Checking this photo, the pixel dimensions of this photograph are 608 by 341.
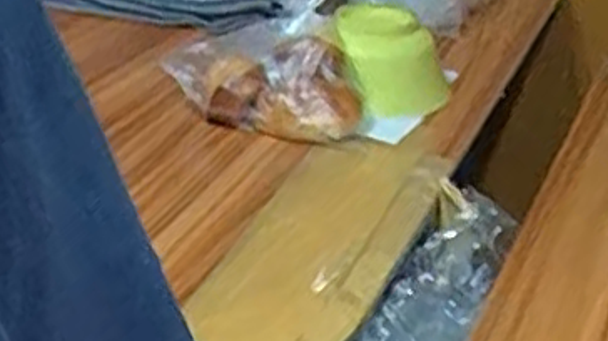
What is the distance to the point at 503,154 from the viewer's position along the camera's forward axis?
126.6 cm

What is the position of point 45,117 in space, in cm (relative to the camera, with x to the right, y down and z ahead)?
(-7.2, -1.5, 27.1)

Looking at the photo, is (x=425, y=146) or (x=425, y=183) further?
(x=425, y=146)

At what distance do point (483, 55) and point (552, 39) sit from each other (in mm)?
260

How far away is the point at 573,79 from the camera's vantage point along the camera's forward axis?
111.3 cm

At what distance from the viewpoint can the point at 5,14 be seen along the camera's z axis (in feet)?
0.816

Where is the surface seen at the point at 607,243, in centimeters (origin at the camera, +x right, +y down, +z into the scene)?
(21.0, 5.0, 65.3)

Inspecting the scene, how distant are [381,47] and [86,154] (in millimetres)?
553

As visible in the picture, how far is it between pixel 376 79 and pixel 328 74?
69 mm

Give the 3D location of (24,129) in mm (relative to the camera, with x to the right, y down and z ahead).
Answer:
(-75, -11, 259)

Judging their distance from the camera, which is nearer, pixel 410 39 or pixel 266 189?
pixel 266 189

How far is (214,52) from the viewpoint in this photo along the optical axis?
0.767m

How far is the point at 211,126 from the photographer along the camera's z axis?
2.529 feet

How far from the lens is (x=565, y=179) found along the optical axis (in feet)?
2.503

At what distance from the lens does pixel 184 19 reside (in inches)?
37.72

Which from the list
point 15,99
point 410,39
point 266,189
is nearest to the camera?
point 15,99

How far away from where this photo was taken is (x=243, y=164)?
72.3 centimetres

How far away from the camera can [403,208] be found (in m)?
0.658

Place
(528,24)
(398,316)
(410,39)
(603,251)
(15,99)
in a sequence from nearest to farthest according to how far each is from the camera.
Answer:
1. (15,99)
2. (398,316)
3. (603,251)
4. (410,39)
5. (528,24)

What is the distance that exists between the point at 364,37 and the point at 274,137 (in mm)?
144

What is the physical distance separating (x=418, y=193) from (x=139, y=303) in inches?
14.55

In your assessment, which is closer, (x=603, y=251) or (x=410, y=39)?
(x=603, y=251)
